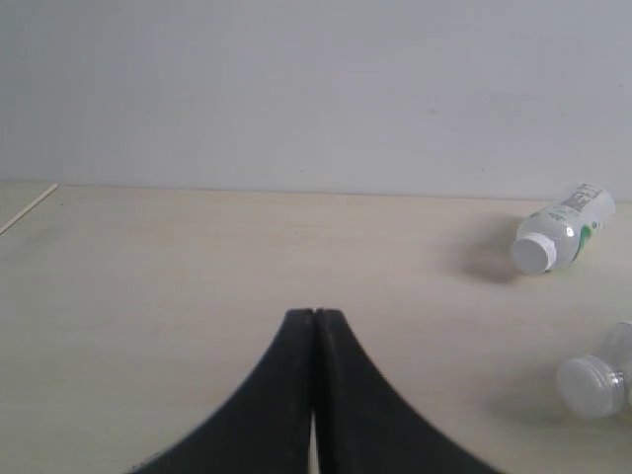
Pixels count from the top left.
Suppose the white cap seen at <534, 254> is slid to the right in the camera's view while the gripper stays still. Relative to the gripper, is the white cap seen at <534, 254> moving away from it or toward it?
away from it
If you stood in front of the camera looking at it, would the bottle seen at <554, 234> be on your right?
no
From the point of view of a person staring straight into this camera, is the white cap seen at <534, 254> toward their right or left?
left
